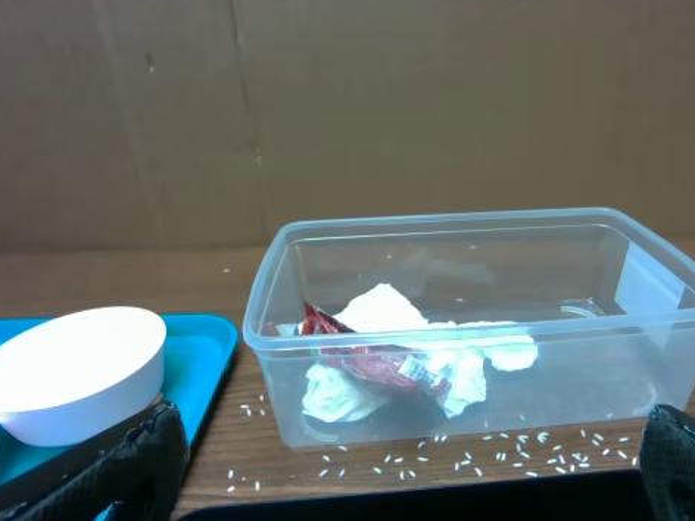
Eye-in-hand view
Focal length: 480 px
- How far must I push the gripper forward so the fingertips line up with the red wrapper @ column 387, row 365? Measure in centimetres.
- Projected onto the approach axis, the distance from the fingertips to the red wrapper @ column 387, row 365 comes to 16.8 cm.
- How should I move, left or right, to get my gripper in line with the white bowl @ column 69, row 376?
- Relative to the gripper, the white bowl @ column 69, row 376 is on the left.
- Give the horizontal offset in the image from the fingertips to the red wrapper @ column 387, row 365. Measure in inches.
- The left/right gap between the gripper fingers and the red wrapper @ column 387, row 365 measures 0.6 in left.
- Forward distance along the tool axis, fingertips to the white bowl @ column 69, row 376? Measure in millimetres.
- Looking down the gripper's axis, the fingertips are behind the white bowl @ column 69, row 376 by 217 mm.
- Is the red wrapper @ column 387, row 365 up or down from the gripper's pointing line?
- For pointing at the red wrapper @ column 387, row 365, the required vertical shift in the end effector's frame is down.
